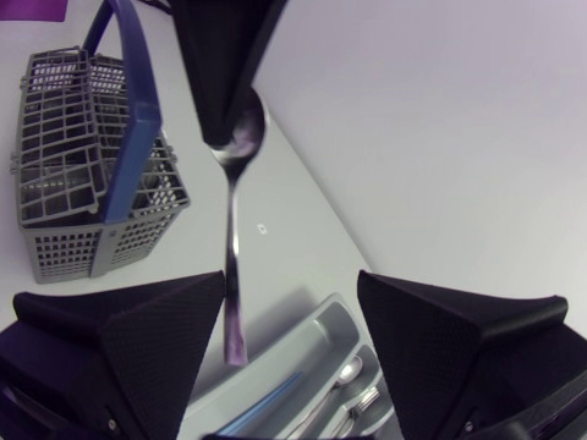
- The basket at (x=86, y=159) and pixel (x=152, y=95): distance, in inches? Number only.
= 3.4
- Pixel (x=71, y=245) and pixel (x=371, y=161): distance, in inches? Number only.
= 23.4
- Pixel (x=314, y=340) and pixel (x=120, y=271): distance, in inches? Number only.
= 11.4
- Pixel (x=207, y=44) and pixel (x=58, y=240): distance, in inches? Number only.
= 6.6
